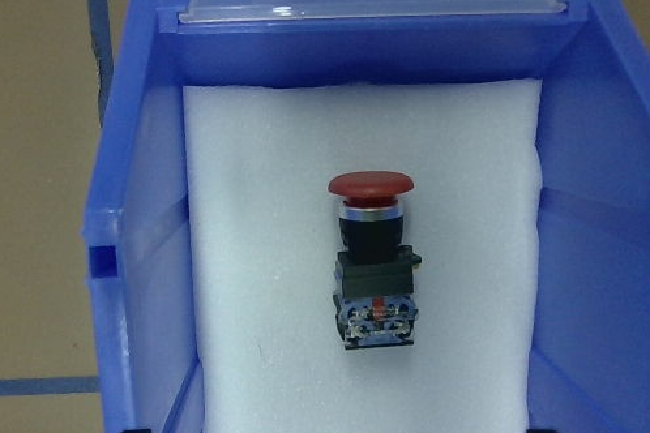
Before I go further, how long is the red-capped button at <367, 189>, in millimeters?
Approximately 37 millimeters.
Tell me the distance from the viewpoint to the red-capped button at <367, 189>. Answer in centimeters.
Approximately 26.8 centimeters.
